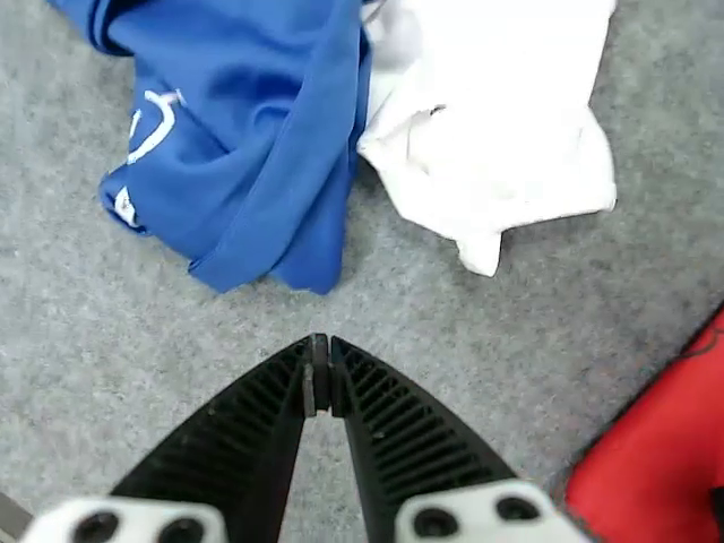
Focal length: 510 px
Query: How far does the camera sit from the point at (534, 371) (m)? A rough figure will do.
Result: 0.26 m.
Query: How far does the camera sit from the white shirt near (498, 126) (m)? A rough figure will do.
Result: 0.21 m.
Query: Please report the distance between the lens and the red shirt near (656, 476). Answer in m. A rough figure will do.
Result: 0.26 m.
